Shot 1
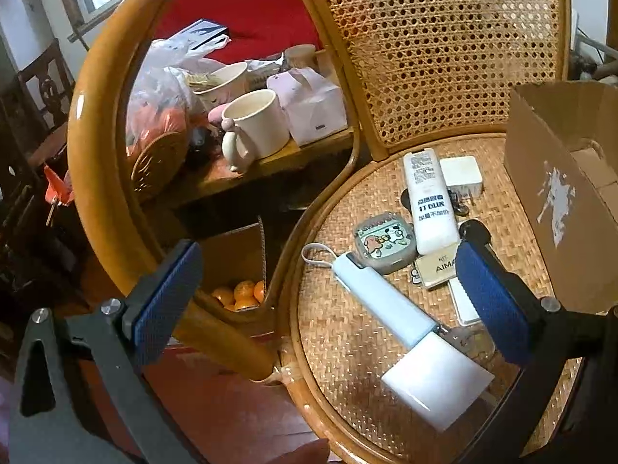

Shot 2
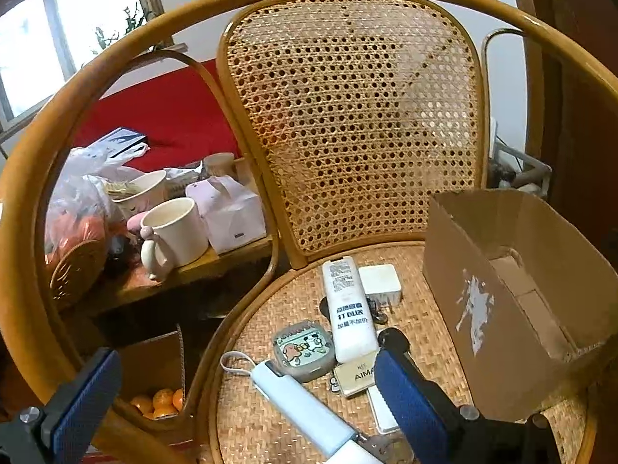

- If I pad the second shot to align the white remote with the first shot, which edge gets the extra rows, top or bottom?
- bottom
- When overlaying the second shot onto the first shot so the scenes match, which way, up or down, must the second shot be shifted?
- up
